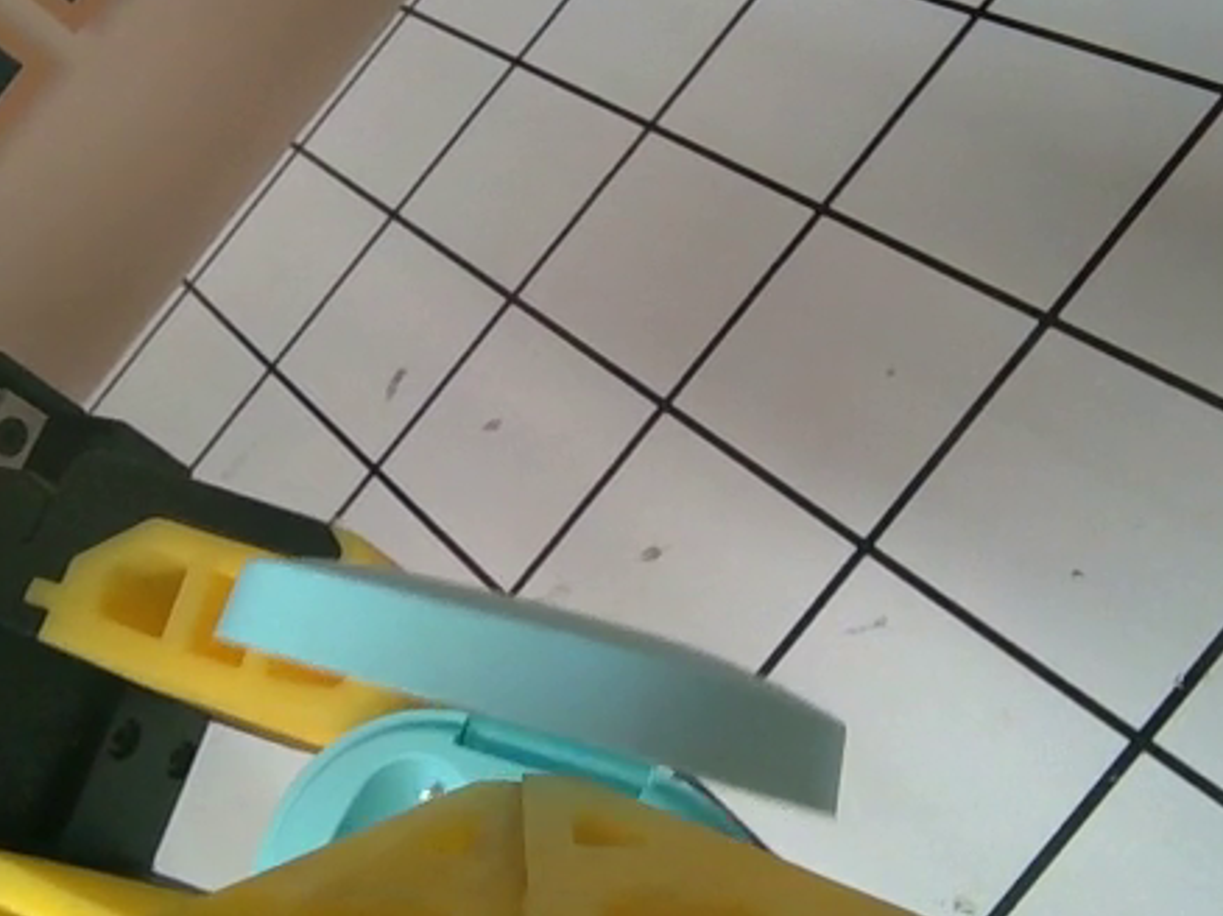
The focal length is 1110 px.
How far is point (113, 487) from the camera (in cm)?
15.1
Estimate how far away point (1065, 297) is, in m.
0.377
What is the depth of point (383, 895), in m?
0.071
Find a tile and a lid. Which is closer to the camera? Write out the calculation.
Tile: at (853, 364), depth ≈ 40.7 cm
Lid: at (587, 682), depth ≈ 8.5 cm
Comparison: 8.5 < 40.7
Closer: lid
